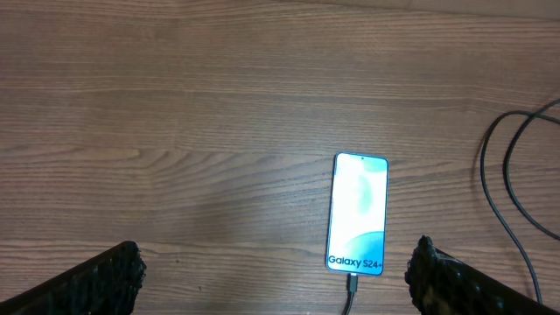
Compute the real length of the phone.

About 15.6 centimetres, I think.

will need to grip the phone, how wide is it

Best guess: 7.4 centimetres.

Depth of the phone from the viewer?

Depth: 39.3 centimetres.

